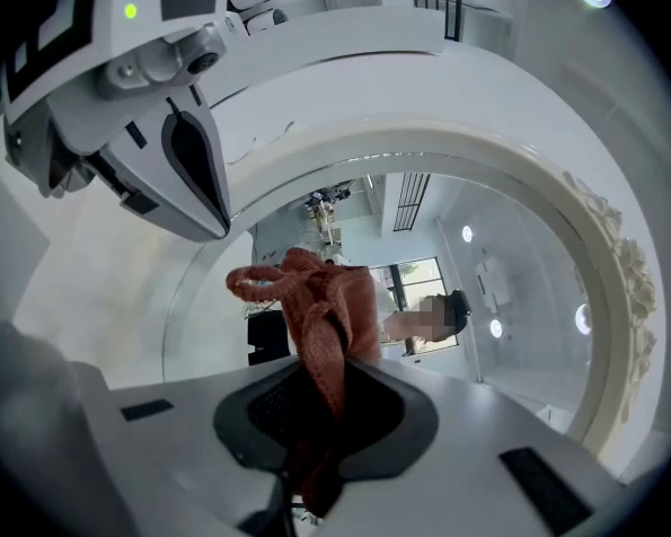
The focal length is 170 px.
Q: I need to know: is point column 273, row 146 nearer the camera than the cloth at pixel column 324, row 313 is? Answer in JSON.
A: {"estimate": false}
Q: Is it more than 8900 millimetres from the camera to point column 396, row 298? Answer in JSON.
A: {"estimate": false}
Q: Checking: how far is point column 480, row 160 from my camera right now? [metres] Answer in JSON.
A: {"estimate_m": 0.145}
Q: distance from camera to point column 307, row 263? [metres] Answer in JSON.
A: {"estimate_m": 0.093}
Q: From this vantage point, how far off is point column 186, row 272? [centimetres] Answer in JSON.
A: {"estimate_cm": 18.7}
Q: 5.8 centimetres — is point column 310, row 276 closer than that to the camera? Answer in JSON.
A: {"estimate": false}
